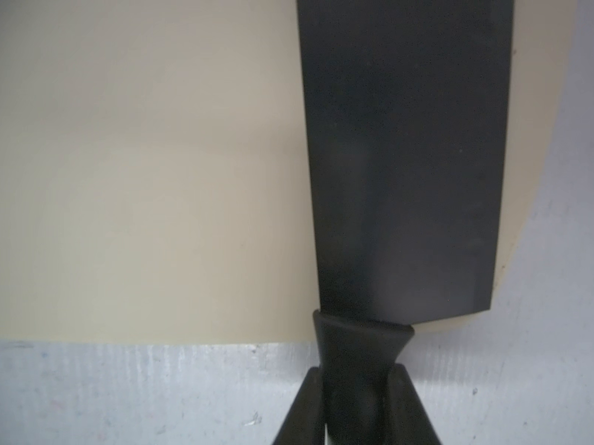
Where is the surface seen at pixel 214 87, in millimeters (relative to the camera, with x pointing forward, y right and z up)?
(86, -26, 41)

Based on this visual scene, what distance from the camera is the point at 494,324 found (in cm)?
9.2

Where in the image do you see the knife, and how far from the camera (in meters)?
[402, 154], 0.085 meters

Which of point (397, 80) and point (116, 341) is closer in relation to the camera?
point (397, 80)

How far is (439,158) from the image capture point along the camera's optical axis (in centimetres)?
8.4

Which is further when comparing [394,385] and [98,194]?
[98,194]

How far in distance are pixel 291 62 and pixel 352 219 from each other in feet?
0.17

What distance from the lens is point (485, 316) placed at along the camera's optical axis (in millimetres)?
92

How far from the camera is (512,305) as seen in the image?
9.0 centimetres

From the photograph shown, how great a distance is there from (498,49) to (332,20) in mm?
58

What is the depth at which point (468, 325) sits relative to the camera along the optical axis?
93 millimetres

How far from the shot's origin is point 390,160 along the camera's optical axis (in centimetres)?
8.5

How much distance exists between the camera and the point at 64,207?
0.313 ft

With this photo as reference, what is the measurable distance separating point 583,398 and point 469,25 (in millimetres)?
149

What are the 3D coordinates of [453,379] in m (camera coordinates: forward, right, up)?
(0.097, 0.066, -0.062)

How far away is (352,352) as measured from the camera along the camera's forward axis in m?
0.08

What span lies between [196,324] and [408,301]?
82 mm

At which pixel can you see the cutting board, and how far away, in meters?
(117,173), 0.092 meters

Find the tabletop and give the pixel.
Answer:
(117, 393)
